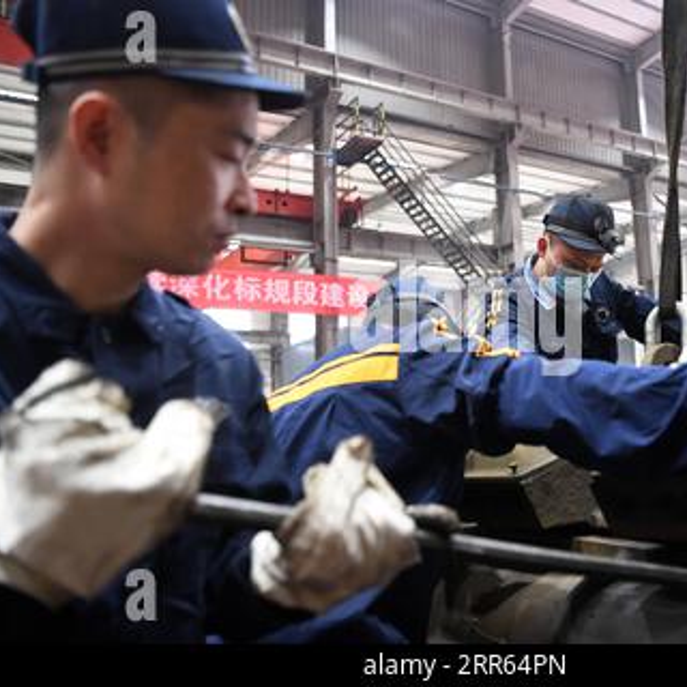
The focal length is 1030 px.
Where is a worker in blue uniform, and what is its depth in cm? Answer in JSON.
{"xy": [522, 408], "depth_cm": 155.2}
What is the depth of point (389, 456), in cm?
167.1
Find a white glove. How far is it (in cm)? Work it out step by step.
Position in the image: (335, 535)
Edges: (273, 600), (385, 479)
Size in pixels = sqrt((385 - 273)**2 + (600 - 479)**2) = 165 px
True size ~ 17.4 cm
Distance = focal length * true size / size in pixels = 1030 * 17.4 / 165 = 108.6 cm
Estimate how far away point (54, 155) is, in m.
1.170
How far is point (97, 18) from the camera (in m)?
1.143
